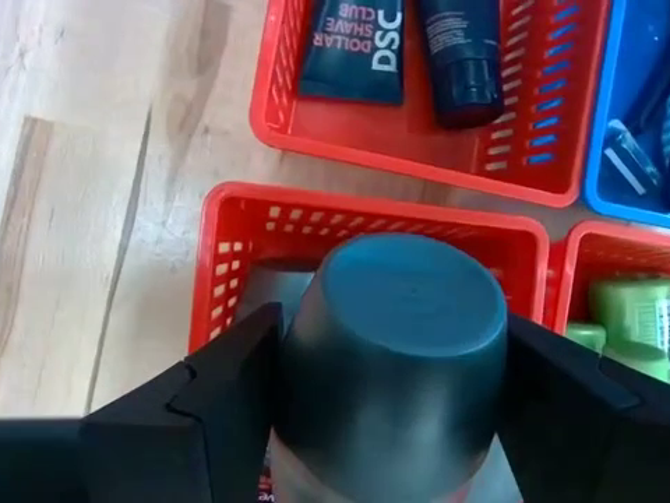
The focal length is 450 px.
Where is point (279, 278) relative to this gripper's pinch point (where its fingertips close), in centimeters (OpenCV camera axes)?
(-3.1, -0.9, 4.3)

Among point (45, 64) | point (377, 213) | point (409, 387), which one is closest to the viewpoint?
point (409, 387)

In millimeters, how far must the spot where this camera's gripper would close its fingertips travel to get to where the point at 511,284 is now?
69

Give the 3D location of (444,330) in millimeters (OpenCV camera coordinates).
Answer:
(18, 13, 74)

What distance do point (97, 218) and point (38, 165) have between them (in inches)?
1.14

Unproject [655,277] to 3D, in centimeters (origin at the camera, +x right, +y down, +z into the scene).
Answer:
(14.3, 1.2, 19.8)

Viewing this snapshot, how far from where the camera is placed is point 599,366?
0.231 ft

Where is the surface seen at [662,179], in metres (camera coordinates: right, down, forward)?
(0.160, -0.035, 0.216)

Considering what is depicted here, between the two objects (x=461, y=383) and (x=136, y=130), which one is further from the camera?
(x=136, y=130)

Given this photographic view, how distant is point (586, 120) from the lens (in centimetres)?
15.3

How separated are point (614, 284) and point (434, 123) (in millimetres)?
106

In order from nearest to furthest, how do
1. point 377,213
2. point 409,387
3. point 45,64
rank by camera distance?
point 409,387, point 377,213, point 45,64

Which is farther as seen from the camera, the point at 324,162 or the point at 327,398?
the point at 324,162

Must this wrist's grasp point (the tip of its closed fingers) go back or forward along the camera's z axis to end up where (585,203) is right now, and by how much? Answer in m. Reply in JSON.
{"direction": "forward", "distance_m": 0.044}

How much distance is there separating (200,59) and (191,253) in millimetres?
79

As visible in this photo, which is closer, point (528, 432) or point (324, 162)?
point (528, 432)

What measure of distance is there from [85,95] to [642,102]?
0.251m

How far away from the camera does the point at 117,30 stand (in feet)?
0.585

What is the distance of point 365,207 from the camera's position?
141mm

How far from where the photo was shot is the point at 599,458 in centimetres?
6.2

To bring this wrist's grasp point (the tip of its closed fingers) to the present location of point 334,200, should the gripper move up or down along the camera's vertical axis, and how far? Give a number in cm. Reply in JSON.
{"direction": "up", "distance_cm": 3.4}

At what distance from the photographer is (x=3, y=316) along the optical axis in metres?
0.175

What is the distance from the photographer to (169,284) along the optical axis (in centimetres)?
18.6

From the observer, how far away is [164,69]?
7.17 inches

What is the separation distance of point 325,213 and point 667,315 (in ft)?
0.523

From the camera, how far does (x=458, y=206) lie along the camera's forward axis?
20.6 cm

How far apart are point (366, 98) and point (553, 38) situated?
0.076 meters
